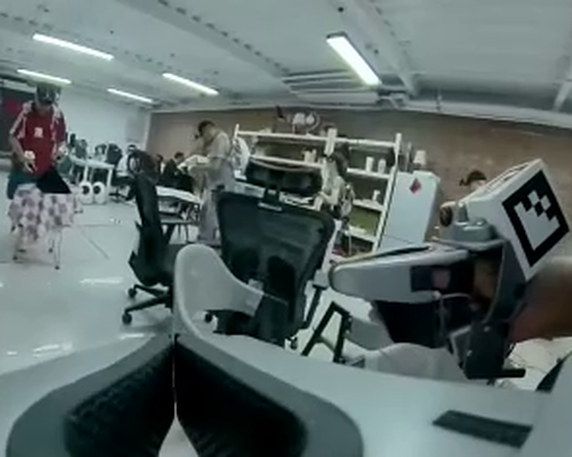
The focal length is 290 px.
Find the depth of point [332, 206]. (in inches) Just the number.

141.2

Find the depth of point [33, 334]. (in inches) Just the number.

45.8

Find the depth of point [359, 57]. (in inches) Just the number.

120.0

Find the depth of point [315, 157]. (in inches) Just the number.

188.6

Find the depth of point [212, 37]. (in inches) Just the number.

129.2

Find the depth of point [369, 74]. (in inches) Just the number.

136.8

